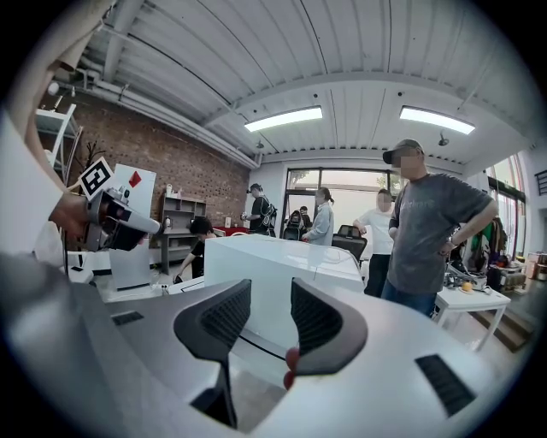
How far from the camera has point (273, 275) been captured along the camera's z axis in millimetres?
292

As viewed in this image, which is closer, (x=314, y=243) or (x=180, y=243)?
(x=314, y=243)

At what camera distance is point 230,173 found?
321.7 cm

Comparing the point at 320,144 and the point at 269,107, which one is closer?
the point at 269,107

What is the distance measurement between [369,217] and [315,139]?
2.015 m

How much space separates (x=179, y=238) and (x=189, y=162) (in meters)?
1.515

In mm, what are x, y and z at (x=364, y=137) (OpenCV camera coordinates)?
(1790, -1582, 2040)

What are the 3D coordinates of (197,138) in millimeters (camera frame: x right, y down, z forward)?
(-1556, -1562, 2119)

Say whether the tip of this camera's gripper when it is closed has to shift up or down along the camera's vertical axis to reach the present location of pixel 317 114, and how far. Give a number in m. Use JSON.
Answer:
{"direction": "up", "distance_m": 1.388}

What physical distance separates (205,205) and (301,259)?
277.2 centimetres

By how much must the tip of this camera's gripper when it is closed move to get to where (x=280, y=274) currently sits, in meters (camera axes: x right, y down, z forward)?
(0.020, 0.081, 0.178)

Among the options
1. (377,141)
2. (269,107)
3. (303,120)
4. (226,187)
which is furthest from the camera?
(226,187)

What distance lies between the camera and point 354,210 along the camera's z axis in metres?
2.916

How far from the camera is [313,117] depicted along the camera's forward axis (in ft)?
4.798

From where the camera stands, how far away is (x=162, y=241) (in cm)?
176.4

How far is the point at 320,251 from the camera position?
434 mm

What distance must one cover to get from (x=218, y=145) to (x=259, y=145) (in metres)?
0.918

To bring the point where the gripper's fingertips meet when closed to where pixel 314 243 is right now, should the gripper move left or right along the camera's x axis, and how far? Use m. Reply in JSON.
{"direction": "right", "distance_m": 0.498}

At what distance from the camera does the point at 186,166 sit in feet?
7.100

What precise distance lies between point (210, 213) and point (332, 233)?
2.593 metres

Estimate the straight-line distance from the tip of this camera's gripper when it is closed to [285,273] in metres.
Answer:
0.193

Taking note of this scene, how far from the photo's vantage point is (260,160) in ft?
11.657

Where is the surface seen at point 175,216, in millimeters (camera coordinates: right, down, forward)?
(-1880, -7, 2095)

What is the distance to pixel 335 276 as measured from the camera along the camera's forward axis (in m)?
0.235

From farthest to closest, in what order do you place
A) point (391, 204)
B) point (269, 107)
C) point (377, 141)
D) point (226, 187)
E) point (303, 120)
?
1. point (226, 187)
2. point (377, 141)
3. point (269, 107)
4. point (303, 120)
5. point (391, 204)

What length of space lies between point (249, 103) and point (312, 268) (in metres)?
2.184

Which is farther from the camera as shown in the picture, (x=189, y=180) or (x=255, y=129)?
(x=189, y=180)
